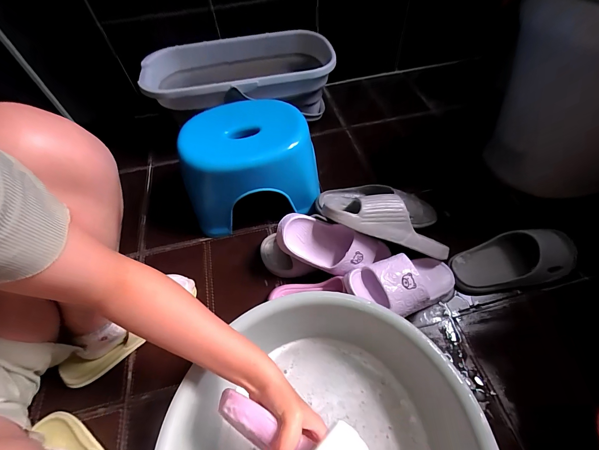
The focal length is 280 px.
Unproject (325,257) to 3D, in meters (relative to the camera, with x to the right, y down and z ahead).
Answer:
(0.051, 0.063, 0.547)

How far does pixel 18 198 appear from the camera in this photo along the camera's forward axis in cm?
21.3

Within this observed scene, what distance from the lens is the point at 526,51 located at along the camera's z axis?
58.5 centimetres

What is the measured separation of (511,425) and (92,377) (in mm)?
712

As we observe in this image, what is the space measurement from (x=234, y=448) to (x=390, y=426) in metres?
0.24

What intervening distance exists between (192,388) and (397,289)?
0.34 metres

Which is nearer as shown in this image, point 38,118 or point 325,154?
point 38,118

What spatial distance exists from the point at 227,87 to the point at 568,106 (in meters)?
0.81

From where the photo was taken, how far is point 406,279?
47.8 centimetres

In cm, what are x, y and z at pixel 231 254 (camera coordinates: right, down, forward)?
(-16.1, 7.1, 66.4)

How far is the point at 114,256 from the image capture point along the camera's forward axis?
32.2 centimetres

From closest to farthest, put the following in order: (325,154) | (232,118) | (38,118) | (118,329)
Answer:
1. (38,118)
2. (118,329)
3. (232,118)
4. (325,154)

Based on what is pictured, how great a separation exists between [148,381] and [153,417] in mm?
77

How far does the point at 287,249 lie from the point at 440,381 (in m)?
0.32

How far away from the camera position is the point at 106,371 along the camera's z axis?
0.51m

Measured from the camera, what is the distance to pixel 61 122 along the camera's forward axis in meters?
0.29

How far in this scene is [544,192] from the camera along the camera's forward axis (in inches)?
29.47

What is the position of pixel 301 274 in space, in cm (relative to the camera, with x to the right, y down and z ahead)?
(0.3, 10.4, 59.2)

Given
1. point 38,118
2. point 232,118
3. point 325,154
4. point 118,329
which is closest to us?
point 38,118

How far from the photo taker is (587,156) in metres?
0.66

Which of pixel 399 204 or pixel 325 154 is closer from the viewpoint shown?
pixel 399 204

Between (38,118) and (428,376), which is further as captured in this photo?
(428,376)

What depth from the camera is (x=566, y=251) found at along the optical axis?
1.843 feet
